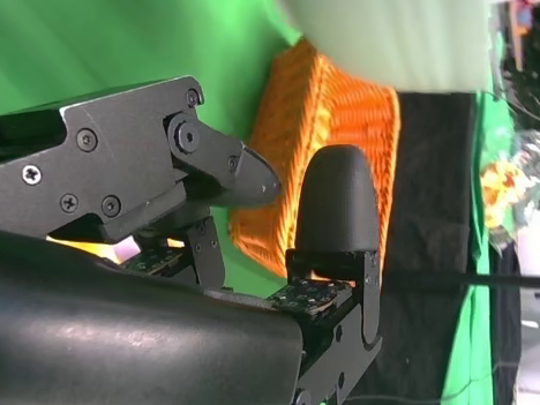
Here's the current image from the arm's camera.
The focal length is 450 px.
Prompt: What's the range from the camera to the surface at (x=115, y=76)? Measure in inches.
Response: ~12.6 inches

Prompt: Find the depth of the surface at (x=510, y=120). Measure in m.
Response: ~1.128 metres

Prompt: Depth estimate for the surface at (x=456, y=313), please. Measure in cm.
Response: ~85.9 centimetres

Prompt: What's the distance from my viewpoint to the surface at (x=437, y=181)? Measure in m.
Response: ~0.980 metres

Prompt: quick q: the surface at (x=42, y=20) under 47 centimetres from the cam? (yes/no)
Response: Yes

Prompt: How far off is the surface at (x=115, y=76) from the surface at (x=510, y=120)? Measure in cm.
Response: ~109.9 centimetres

